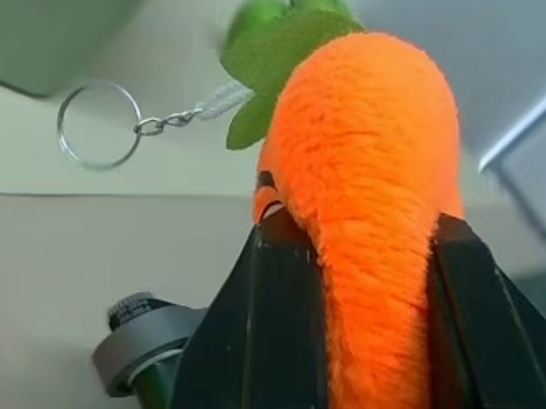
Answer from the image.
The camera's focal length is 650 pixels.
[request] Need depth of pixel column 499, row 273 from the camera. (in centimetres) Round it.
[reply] 7 cm.
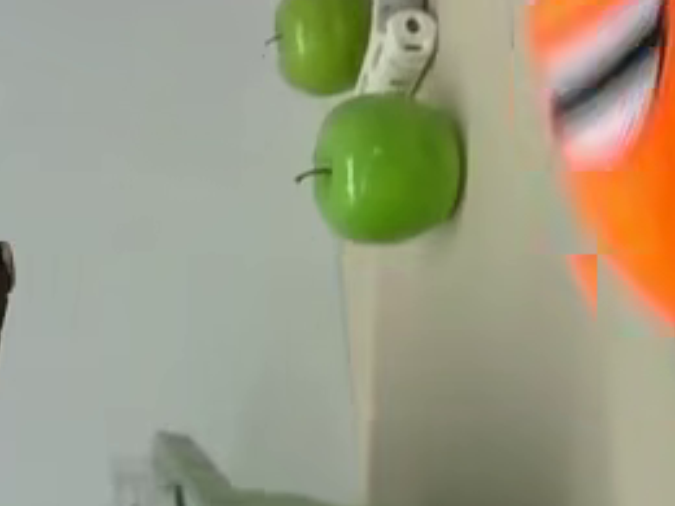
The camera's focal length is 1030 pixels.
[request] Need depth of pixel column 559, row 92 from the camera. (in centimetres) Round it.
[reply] 19 cm.
